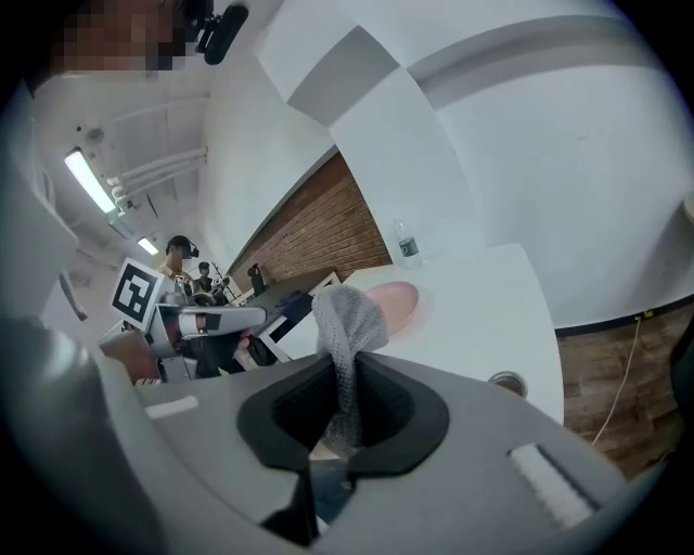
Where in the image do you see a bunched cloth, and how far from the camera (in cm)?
(347,320), 10.6 cm

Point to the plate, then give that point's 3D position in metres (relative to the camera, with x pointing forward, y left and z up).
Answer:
[398,305], at (0.477, -0.160, -0.104)

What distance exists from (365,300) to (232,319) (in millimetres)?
153

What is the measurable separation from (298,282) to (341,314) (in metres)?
1.49

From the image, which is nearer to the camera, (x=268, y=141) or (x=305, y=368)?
(x=305, y=368)

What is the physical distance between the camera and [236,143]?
1.09 meters

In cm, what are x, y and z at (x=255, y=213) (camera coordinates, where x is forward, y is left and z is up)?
(145.1, 89.0, 57.3)

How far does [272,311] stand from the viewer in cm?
107.0

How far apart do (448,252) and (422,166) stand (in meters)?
0.35

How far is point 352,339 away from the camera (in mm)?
101

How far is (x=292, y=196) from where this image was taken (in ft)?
4.08

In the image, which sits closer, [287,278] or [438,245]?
[438,245]

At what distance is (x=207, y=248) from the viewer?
12.301ft

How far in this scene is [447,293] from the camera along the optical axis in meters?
0.41

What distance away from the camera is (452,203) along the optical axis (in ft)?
1.67

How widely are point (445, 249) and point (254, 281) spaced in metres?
2.50

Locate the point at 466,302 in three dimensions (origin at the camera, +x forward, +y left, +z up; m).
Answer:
(0.343, -0.295, -0.078)

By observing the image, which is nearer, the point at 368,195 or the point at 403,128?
the point at 403,128

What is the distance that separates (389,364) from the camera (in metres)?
0.08
